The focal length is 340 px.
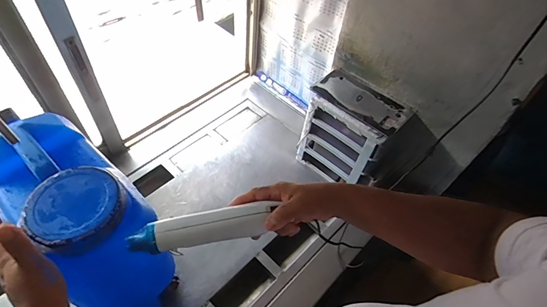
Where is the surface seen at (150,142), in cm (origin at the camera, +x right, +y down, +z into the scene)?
(-37.7, -3.3, 104.7)

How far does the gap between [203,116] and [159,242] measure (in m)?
0.73

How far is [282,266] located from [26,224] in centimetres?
57.8

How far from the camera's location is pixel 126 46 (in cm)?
195.4

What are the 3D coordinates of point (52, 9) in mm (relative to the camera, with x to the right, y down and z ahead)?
(-423, -277, 652)

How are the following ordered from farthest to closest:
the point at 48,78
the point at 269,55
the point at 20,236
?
1. the point at 269,55
2. the point at 48,78
3. the point at 20,236

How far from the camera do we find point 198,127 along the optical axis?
108.9 cm

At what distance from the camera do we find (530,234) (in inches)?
13.69

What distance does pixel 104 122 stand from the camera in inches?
35.67

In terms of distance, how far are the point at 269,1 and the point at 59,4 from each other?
0.55m

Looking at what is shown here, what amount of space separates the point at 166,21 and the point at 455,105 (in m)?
1.76

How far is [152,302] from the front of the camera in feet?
2.38

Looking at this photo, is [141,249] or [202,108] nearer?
[141,249]

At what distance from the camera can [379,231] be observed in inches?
18.66

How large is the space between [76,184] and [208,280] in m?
0.43

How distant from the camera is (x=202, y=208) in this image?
0.91 metres

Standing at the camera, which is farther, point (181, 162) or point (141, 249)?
point (181, 162)

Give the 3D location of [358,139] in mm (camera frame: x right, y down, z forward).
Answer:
(204, -33, 816)

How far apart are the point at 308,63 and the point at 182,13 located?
1251 mm

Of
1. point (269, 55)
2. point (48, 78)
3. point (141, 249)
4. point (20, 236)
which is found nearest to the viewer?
point (20, 236)

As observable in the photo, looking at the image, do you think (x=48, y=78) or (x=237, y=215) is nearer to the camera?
(x=237, y=215)

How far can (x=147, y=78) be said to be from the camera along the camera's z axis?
1.45m

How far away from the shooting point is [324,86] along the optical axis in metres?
0.87
